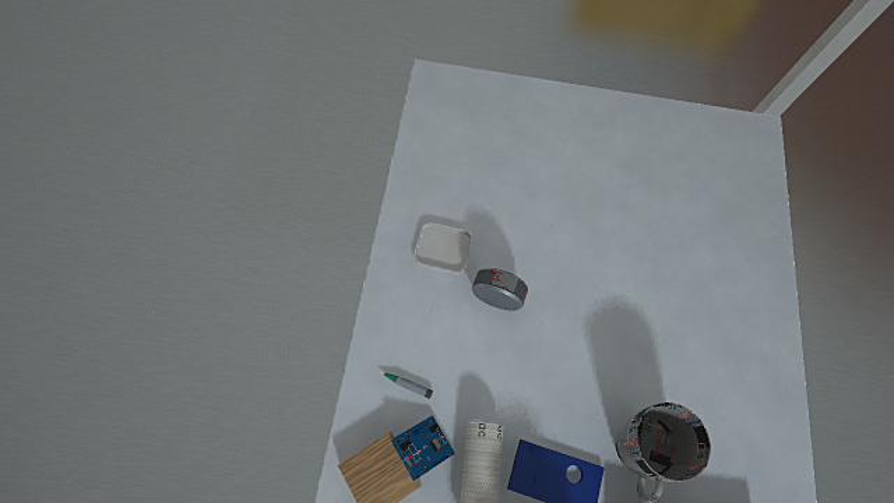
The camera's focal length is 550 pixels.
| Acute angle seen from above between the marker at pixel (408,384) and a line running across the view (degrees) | 23° |
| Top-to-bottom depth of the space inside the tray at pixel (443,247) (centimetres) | 1 centimetre |
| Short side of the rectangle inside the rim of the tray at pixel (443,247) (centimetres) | 7 centimetres |
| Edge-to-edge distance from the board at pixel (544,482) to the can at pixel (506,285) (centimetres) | 19 centimetres |
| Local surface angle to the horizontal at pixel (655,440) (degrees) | 0° |
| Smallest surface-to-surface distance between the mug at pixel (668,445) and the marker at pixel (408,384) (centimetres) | 28 centimetres |
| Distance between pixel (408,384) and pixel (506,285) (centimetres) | 21 centimetres |
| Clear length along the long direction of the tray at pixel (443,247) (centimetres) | 8 centimetres |
